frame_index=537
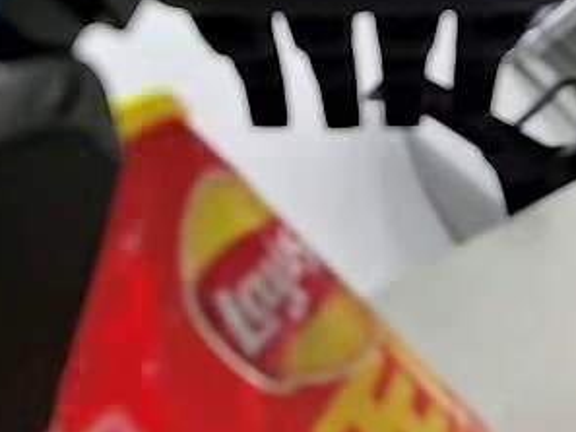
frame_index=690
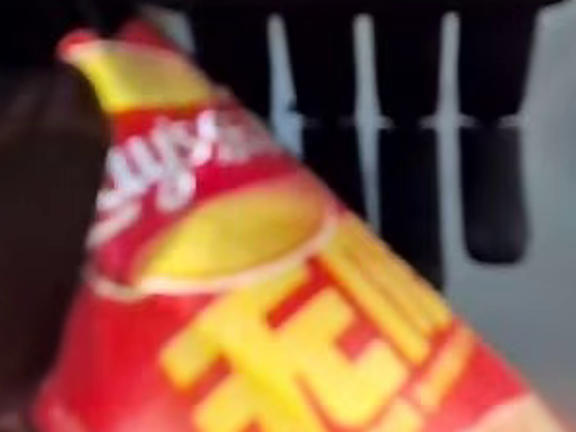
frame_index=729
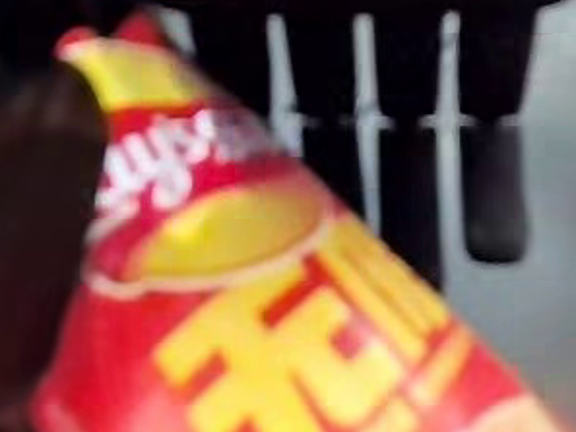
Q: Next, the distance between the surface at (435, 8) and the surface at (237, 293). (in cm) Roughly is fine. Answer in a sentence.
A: From the surface at (435, 8) to the surface at (237, 293) it is 4 centimeters.
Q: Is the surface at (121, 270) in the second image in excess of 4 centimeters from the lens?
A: Yep.
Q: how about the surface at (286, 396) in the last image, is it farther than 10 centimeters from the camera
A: Nope.
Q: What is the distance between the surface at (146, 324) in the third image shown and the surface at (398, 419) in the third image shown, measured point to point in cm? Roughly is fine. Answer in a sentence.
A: Going straight from the surface at (146, 324) in the third image shown to the surface at (398, 419) in the third image shown covers 3 centimeters.
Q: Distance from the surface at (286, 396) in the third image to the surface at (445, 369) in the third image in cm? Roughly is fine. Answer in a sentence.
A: As the crow flies, the surface at (445, 369) in the third image to the surface at (286, 396) in the third image is 2 centimeters.
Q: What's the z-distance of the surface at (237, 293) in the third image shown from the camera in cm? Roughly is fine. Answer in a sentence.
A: The surface at (237, 293) in the third image shown appears at a camera distance of 8 centimeters.
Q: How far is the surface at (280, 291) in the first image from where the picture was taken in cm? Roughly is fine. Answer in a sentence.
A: The surface at (280, 291) in the first image sits 11 centimeters from the camera.
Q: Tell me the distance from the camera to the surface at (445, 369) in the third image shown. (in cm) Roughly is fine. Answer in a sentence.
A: From the lens, the surface at (445, 369) in the third image shown is about 8 centimeters away.
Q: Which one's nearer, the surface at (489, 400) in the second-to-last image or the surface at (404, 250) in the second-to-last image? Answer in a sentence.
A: Comparing the surface at (489, 400) in the second-to-last image with the surface at (404, 250) in the second-to-last image, the nearer to the camera is the surface at (489, 400) in the second-to-last image.
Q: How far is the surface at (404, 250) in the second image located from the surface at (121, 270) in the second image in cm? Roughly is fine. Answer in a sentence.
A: Going straight from the surface at (404, 250) in the second image to the surface at (121, 270) in the second image covers 6 centimeters.
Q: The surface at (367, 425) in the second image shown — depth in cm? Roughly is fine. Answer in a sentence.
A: The distance between the camera and the surface at (367, 425) in the second image shown comes out to 7 centimeters.
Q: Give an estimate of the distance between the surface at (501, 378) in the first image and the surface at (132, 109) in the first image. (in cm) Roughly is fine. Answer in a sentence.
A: The estimated distance from the surface at (132, 109) in the first image to the surface at (501, 378) in the first image is 29 centimeters.
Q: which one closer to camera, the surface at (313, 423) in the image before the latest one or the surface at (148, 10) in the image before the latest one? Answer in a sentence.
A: Of the surface at (313, 423) in the image before the latest one and the surface at (148, 10) in the image before the latest one, the shallower in depth is the surface at (313, 423) in the image before the latest one.
